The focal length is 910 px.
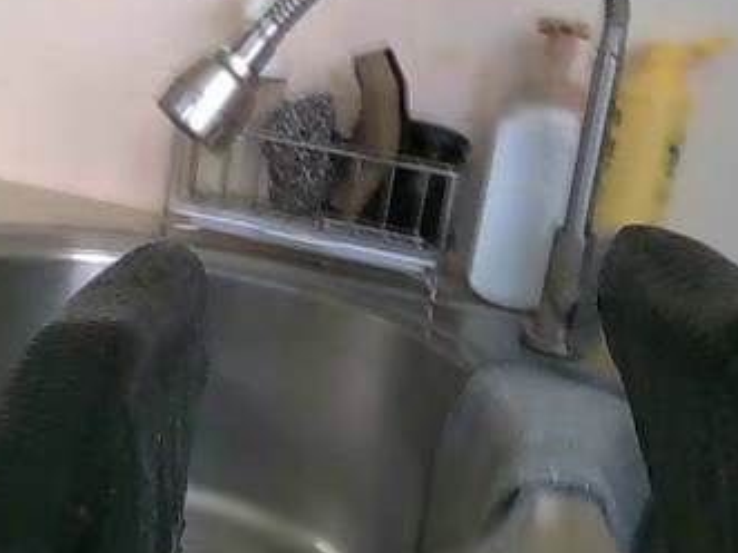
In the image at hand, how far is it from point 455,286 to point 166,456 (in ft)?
1.80

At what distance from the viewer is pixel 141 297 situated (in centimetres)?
8.0

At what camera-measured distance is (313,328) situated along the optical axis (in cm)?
58.5

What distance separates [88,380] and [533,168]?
53.7 centimetres

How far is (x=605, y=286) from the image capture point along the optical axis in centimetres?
10.4

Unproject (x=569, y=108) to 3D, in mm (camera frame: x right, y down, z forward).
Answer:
(130, -110, 587)

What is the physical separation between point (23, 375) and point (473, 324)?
20.41 inches

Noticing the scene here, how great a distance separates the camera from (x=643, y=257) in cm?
9.7

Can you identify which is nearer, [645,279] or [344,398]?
[645,279]

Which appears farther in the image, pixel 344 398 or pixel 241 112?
pixel 344 398

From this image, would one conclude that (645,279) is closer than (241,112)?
Yes

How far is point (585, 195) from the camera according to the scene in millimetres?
533

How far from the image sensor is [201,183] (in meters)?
0.65

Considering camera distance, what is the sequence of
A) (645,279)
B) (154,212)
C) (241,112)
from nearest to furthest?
(645,279) → (241,112) → (154,212)

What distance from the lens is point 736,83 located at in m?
0.61

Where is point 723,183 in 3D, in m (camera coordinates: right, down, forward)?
(0.242, -0.064, 0.625)

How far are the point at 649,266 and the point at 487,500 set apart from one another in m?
0.32

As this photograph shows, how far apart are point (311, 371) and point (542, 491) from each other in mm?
241

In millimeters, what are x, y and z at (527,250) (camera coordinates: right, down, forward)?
(102, -18, 593)

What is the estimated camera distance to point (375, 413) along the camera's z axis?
0.56 m

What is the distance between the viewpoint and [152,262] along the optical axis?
92 millimetres

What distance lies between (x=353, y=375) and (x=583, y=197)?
0.584 ft

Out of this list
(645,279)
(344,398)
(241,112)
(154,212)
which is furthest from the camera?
(154,212)
